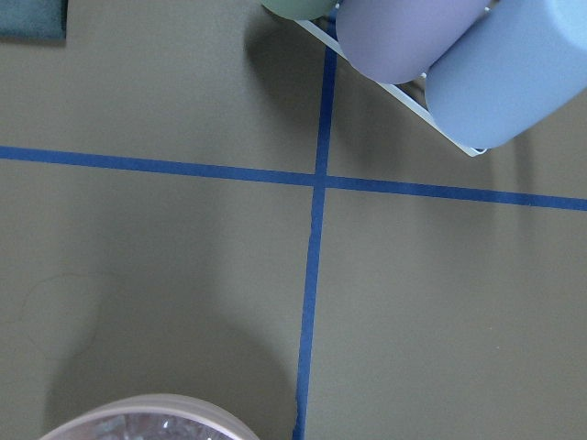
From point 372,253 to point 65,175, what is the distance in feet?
0.85

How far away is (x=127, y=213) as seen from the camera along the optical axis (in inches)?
13.60

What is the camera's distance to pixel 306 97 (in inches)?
13.98

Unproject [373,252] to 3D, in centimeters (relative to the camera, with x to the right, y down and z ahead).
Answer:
(6.7, 2.9, 35.8)

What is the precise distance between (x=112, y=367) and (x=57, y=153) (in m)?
0.18

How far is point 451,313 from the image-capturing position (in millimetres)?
361

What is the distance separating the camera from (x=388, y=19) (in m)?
0.25

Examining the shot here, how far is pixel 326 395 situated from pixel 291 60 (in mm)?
282

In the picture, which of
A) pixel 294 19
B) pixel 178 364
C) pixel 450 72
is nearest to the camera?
pixel 450 72

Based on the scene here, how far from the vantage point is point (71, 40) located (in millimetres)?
344

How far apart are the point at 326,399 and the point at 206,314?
123mm

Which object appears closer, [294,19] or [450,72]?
[450,72]

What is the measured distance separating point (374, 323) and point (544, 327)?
14.9cm

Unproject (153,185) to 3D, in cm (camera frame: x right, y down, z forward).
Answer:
(-11.5, -2.7, 34.7)

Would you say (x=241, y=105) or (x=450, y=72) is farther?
(x=241, y=105)

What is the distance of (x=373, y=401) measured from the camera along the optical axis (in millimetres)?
357

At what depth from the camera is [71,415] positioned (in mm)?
341

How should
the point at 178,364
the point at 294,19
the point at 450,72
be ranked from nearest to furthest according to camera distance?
the point at 450,72
the point at 294,19
the point at 178,364

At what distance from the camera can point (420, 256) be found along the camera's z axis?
360 millimetres

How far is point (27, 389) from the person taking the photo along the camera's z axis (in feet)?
1.11

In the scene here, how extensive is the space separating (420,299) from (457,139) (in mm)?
138

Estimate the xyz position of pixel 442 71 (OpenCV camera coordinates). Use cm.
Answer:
(9.7, -9.7, 27.9)

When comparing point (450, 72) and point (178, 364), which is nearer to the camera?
point (450, 72)
